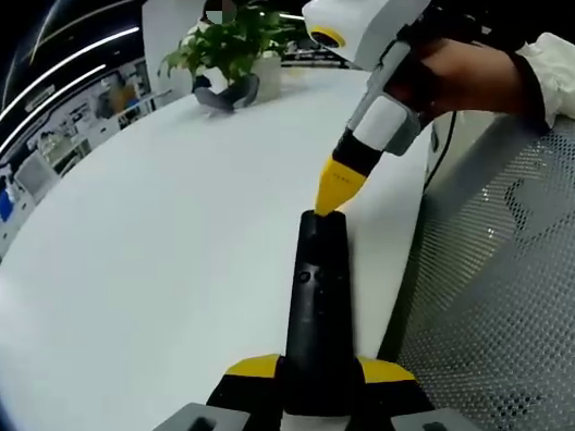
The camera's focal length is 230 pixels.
> What's the camera's distance to the table @ (157, 268) in millimeters? Format: JSON
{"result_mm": 186}
> What is the depth value of the remote @ (316, 321) in millimeters? Format: JSON
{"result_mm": 112}
> Say the depth of the spot at pixel (225, 81). [millimeters] Format: JSON
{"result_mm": 567}
> Say the depth of the spot at pixel (132, 273). [millimeters] Format: JSON
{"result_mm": 185}
> Given the spot at pixel (168, 89) and the spot at pixel (472, 285), return the one closer to the camera. Format: JSON
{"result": "spot at pixel (472, 285)"}
